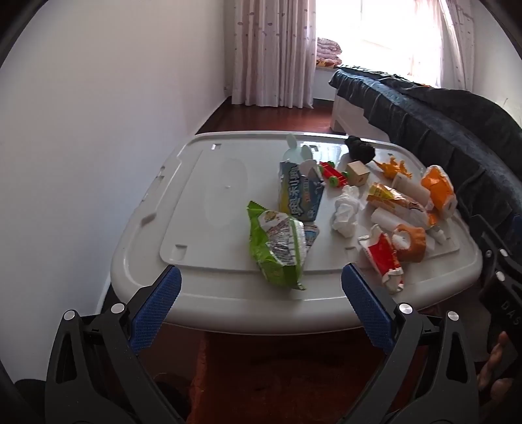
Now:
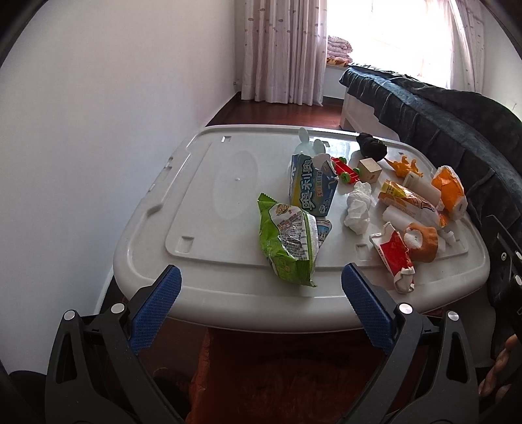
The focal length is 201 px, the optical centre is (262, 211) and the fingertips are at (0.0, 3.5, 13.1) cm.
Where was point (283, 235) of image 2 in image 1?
[271, 241]
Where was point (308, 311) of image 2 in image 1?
[298, 313]
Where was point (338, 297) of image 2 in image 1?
[328, 299]
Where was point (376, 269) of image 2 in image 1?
[365, 270]
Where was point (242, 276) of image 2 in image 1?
[234, 282]
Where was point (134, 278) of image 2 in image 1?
[131, 286]
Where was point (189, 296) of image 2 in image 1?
[183, 302]
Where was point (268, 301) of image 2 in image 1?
[259, 305]
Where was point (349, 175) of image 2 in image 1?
[338, 179]
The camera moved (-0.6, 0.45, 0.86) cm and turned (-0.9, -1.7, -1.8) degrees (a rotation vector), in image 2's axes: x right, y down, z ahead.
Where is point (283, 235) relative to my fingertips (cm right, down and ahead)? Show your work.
Same point in image 1: (271, 241)
Lens distortion: small
Corrected for the turn = (271, 241) rotated by (0.9, 1.7, 1.8) degrees = (276, 238)
Disparity in x = 276 - 283 = -7 px, too small to triangulate
Estimated depth ~ 20.3 cm
Right of the camera = (x - centre x) * depth / focal length = (283 - 262) * 20.3 / 201 = 2.1 cm
Down from the camera = (y - centre y) * depth / focal length = (235 - 211) * 20.3 / 201 = 2.4 cm
Offset = (right, down, depth) - fingertips = (2.1, 2.4, 20.3) - (0.0, 3.5, 13.1) = (2.1, -1.1, 7.2) cm
Between the fingers? no
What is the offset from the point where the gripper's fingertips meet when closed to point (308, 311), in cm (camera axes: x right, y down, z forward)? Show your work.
Same point in image 1: (298, 313)
Lens distortion: too large to triangulate
Estimated depth ~ 17.5 cm
Right of the camera ~ 4.4 cm
Down from the camera ~ 9.7 cm
Offset = (right, down, depth) - fingertips = (4.4, 9.7, 17.5) - (0.0, 3.5, 13.1) = (4.4, 6.2, 4.4) cm
Between the fingers? no
